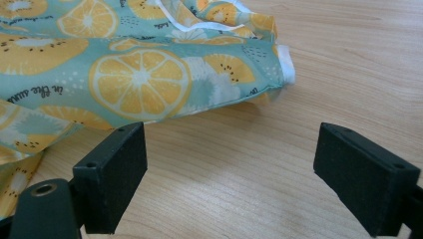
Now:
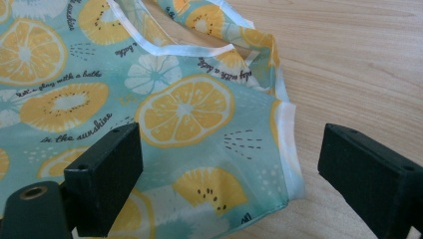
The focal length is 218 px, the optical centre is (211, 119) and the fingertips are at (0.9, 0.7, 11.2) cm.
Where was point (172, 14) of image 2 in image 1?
[194, 11]
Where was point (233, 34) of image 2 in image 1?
[244, 19]
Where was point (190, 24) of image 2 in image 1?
[209, 16]
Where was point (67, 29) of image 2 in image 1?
[119, 6]
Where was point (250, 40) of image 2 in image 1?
[256, 22]
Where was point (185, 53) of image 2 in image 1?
[209, 26]
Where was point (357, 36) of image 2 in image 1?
[337, 31]
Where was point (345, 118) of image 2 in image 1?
[325, 83]
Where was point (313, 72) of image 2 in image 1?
[302, 53]
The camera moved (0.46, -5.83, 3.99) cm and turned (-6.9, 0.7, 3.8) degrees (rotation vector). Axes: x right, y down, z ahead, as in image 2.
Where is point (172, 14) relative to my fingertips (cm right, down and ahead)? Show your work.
In image 1: (194, 11)
Lens distortion: small
Without the rotation = (194, 11) rotated by (6.9, -0.7, -3.8) degrees = (181, -22)
Disparity in y = -22 - 14 = -36 px
Pixels from centre = -22 - 119 = -141 px
Depth = (focal length · move down - pixels from centre · move ahead) / disparity = (218 · (-5.83) - (-141) · 3.99) / (-36) = (-1270.94 - (-562.59)) / (-36) = -708.35 / (-36) = 19.7 cm
Right of the camera = (x - centre x) · depth / focal length = (172 - 211) · 19.7 / 218 = -3.5 cm
Down from the camera = (y - centre y) · depth / focal length = (14 - 119) · 19.7 / 218 = -9.5 cm
From the fingertips = (right, down, depth) - fingertips = (-3.5, -9.5, 19.7) - (0.9, 0.7, 11.2) = (-4.4, -10.2, 8.5) cm
Would closing now pinch that exact spot? no
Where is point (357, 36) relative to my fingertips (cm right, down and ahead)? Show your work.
In image 1: (337, 31)
Lens distortion: small
Without the rotation = (337, 31) rotated by (6.9, -0.7, -3.8) degrees = (334, -9)
Disparity in y = -9 - 36 = -45 px
Pixels from centre = -9 - 119 = -128 px
Depth = (focal length · move down - pixels from centre · move ahead) / disparity = (218 · (-5.83) - (-128) · 3.99) / (-45) = (-1270.94 - (-510.72)) / (-45) = -760.22 / (-45) = 16.9 cm
Right of the camera ≈ 11.5 cm
Down from the camera ≈ -6.5 cm
From the fingertips = (right, down, depth) - fingertips = (11.5, -6.5, 16.9) - (0.9, 0.7, 11.2) = (10.6, -7.2, 5.7) cm
Would closing now pinch that exact spot? no
